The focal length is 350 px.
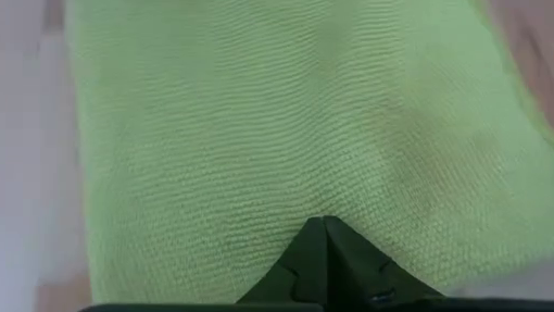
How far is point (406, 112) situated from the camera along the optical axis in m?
0.122

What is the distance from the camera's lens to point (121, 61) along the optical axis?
130mm

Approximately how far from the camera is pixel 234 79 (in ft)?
0.418

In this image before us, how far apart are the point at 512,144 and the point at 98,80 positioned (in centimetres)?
14.6

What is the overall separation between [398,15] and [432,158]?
5.8 centimetres

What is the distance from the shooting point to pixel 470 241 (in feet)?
0.344

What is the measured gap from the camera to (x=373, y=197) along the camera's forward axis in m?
0.111

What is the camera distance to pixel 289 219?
110 millimetres

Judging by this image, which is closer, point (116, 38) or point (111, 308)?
point (111, 308)

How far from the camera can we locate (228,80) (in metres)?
0.127

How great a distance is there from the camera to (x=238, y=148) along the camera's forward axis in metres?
0.118

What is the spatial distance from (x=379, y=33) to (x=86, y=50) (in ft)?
0.356

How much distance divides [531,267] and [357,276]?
0.076 meters

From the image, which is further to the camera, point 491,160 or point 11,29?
point 11,29

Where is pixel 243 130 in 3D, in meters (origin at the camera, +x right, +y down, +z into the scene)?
(-0.011, -0.008, 0.120)

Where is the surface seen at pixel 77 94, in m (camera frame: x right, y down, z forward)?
(-0.070, -0.022, 0.126)

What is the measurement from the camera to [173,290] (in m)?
0.103

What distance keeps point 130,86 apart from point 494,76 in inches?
5.16

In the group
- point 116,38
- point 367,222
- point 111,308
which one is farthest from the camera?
point 116,38

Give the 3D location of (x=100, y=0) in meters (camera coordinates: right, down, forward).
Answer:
(-0.068, -0.060, 0.140)

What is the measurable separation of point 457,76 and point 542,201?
0.051 m

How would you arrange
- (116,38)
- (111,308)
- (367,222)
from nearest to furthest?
(111,308), (367,222), (116,38)

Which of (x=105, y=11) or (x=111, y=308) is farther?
(x=105, y=11)
